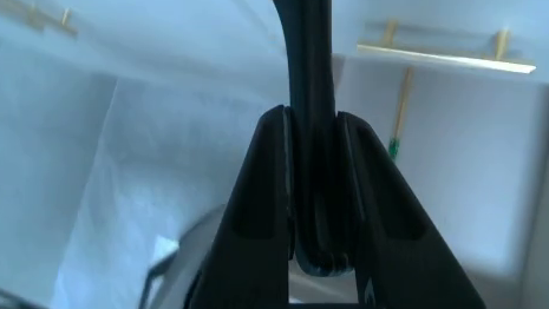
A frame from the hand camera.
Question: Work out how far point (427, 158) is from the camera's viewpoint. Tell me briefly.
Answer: In this image, the depth of point (427, 158) is roughly 59.3 centimetres.

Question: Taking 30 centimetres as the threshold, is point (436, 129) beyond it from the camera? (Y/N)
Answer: Y.

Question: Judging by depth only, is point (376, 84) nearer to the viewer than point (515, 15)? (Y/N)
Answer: N.

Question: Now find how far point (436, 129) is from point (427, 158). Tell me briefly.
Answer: Point (427, 158) and point (436, 129) sit about 4.8 centimetres from each other.

